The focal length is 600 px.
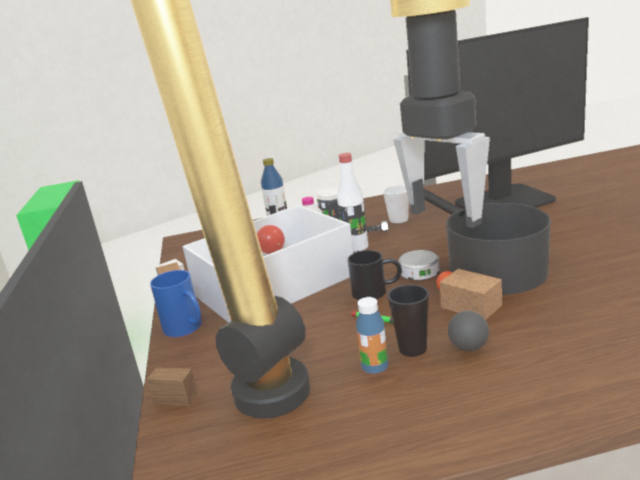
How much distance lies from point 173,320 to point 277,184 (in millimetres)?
563

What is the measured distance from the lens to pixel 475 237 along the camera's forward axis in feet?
4.277

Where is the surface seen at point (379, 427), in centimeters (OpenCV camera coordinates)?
(8.5, 26.8, 85.2)

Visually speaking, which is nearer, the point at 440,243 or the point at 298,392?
the point at 298,392

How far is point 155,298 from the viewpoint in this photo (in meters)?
1.146

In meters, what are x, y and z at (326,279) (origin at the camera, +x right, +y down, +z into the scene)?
(0.014, 0.084, 1.268)

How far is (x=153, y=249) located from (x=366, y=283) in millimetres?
3137

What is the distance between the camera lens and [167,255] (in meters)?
1.562

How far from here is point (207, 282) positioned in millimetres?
1219

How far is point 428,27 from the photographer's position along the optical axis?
54.0 centimetres

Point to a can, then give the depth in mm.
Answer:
[419,265], 1232 mm

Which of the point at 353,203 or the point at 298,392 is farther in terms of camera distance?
the point at 353,203

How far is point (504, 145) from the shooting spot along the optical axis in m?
1.526

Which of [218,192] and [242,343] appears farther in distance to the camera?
[242,343]

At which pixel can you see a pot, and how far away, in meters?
(499, 256), 1.115 meters

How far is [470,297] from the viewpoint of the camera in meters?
1.073

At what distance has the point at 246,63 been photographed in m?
4.625

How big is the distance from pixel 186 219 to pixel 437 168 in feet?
10.965

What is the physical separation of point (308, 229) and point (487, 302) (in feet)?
1.625
